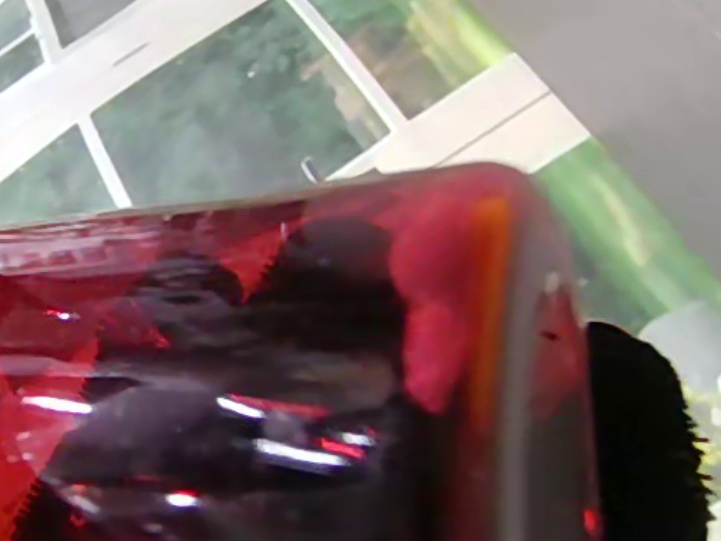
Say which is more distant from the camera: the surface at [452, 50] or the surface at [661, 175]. the surface at [452, 50]
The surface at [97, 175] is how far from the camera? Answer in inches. 26.4 inches
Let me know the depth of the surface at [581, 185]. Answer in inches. 21.6 inches
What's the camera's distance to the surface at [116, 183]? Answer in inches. 25.9 inches
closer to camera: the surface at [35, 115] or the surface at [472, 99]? the surface at [472, 99]
